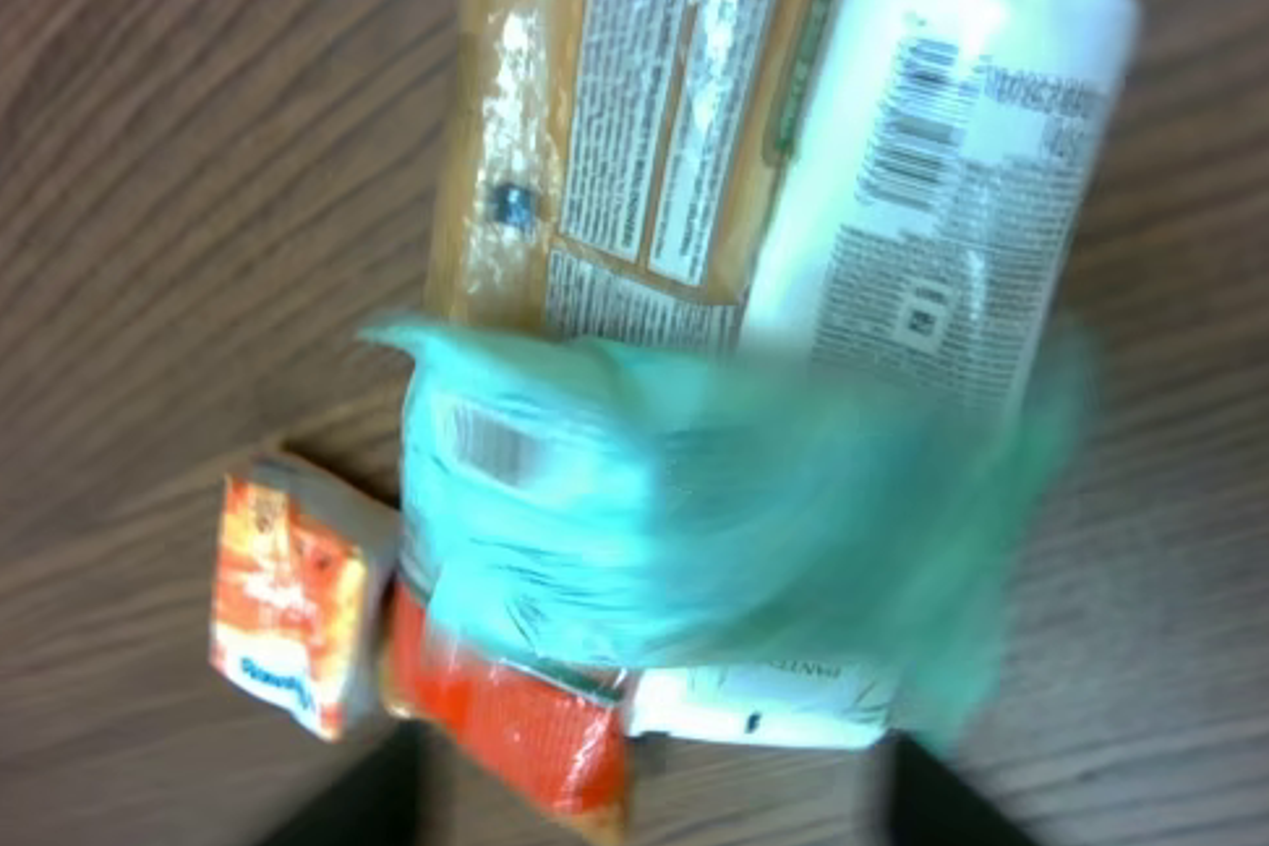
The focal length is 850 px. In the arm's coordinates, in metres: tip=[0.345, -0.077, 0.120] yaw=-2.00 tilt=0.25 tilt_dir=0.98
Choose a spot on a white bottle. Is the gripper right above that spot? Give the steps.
White bottle: at (970, 79)
Where the gripper would land: (751, 512)
Gap right in the image ≈ 0.030 m
Gap up in the image ≈ 0.074 m
Image right, in the arm's axes = (cos(yaw), sin(yaw)) = (cos(-2.00), sin(-2.00)) = (-0.416, -0.909)
Image up, in the arm's axes = (-sin(yaw), cos(yaw)) = (0.909, -0.416)
Move = gap right × image right + gap up × image up = 0.030 × (-0.416, -0.909) + 0.074 × (0.909, -0.416) = (0.055, -0.058) m
Goal = tip + move = (0.345, -0.077) + (0.055, -0.058) = (0.400, -0.135) m
Distance to move = √(0.055² + (-0.058)²) = 0.080 m
Lined up (within 0.02 m)? 0.080 ≥ 0.02, so no
